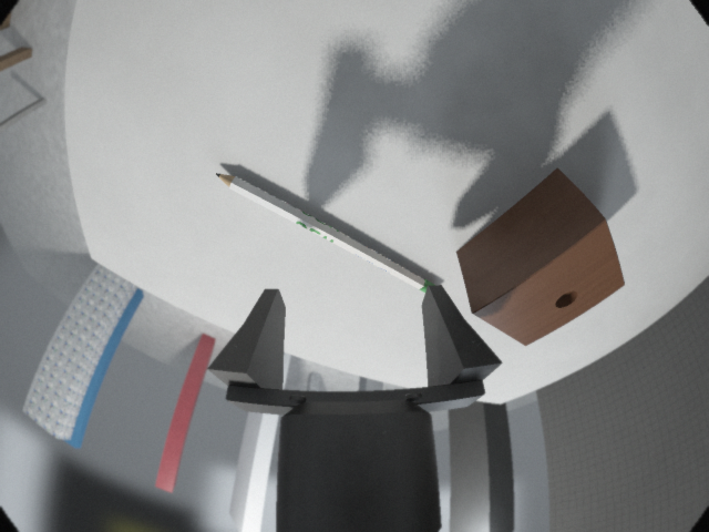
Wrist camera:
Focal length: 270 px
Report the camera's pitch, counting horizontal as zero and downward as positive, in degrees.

44

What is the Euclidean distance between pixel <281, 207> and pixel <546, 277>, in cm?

11.6

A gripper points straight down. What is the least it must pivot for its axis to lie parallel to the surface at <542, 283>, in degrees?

90

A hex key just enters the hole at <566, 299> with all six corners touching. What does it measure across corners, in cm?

1.3

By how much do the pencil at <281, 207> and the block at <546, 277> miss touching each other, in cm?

2.4

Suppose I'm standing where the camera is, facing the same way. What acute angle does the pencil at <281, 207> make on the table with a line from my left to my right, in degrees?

33

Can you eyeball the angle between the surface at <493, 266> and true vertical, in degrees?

0

